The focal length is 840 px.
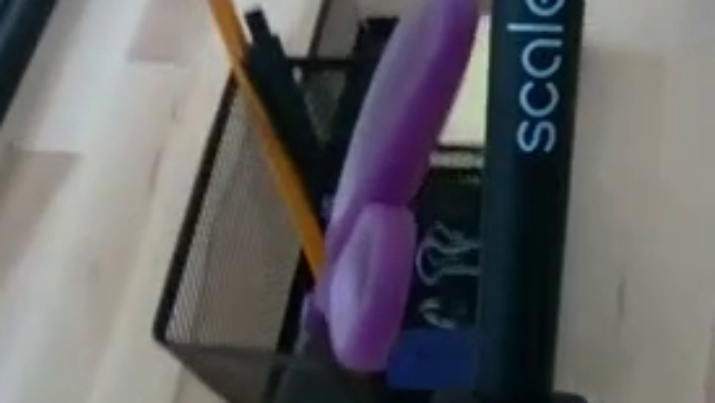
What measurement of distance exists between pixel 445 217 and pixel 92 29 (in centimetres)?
22.6

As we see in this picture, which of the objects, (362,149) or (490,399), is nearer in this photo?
(490,399)

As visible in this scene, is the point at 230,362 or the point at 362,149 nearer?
the point at 362,149

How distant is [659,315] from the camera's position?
0.974ft

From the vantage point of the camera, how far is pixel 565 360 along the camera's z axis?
0.297 m

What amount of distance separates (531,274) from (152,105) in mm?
340

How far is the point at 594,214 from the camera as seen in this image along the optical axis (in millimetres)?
324

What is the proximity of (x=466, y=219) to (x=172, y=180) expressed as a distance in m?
0.140

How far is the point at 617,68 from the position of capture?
14.09 inches

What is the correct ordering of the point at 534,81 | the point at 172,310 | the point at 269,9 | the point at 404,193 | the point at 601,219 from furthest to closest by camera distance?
the point at 269,9 > the point at 601,219 > the point at 172,310 > the point at 404,193 > the point at 534,81

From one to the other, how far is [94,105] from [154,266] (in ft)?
0.325

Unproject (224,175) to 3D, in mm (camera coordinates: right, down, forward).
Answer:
(-42, -8, 280)

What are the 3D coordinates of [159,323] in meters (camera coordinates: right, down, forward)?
(-0.053, 0.034, 0.235)

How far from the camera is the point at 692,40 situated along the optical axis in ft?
1.169

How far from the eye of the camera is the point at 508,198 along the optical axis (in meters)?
0.091

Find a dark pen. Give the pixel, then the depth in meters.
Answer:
(536, 68), 0.089 meters

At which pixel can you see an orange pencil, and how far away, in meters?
(258, 118), 0.279 meters

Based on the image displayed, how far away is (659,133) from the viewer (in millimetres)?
336

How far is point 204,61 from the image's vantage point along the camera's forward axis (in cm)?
41.5
